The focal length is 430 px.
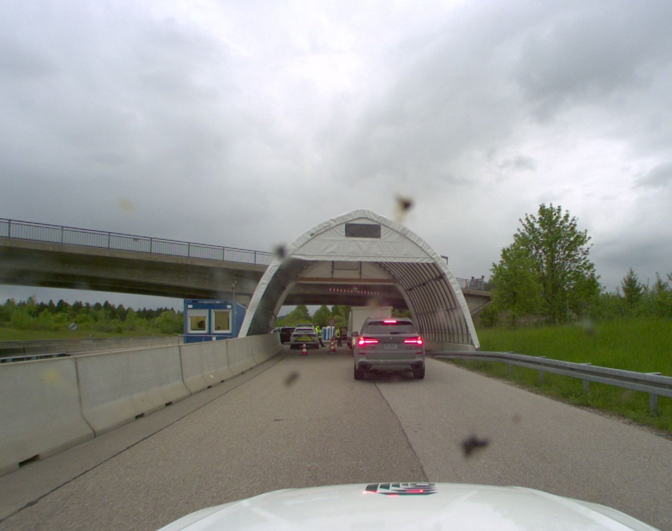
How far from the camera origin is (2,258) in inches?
1198

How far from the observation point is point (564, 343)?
13.0 m

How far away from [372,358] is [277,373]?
4180 mm

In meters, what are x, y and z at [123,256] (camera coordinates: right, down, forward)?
(-14.13, -0.37, 31.64)

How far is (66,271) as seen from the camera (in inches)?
1251

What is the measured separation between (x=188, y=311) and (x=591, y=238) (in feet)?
100

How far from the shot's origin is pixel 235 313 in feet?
74.6

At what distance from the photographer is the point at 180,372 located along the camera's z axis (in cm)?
983

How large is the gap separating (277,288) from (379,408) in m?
18.3

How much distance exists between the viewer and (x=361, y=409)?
7.34 m

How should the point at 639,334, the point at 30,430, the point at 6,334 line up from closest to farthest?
the point at 30,430, the point at 639,334, the point at 6,334

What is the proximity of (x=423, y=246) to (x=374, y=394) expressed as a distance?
38.1 feet

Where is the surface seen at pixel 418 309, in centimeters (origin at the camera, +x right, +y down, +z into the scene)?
(574, 293, 2831)

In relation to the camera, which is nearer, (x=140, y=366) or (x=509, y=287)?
(x=140, y=366)

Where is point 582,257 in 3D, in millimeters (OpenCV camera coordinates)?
(19978, -767, 32332)

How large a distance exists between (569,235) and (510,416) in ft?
101

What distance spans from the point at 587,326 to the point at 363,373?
883 centimetres

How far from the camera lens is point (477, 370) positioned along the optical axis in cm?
1335

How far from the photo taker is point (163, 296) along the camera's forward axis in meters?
44.7

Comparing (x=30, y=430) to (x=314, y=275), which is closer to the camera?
(x=30, y=430)

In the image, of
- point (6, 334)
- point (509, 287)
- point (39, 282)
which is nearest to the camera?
point (509, 287)

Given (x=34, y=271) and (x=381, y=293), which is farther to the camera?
(x=381, y=293)

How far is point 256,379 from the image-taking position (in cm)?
1235
